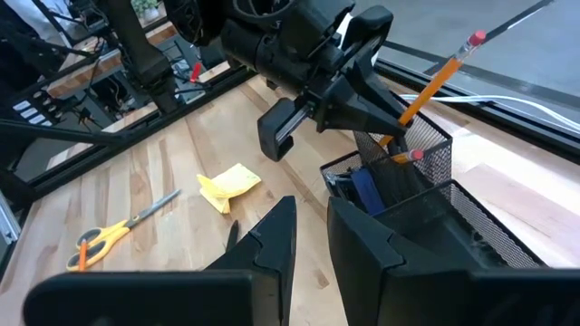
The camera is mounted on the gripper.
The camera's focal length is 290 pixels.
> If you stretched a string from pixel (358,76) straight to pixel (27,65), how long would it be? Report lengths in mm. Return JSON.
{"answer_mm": 1972}
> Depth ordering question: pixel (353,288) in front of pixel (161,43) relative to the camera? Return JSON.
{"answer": true}
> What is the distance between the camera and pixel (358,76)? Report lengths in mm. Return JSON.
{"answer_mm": 268}
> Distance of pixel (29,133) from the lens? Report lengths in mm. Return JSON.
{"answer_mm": 563}
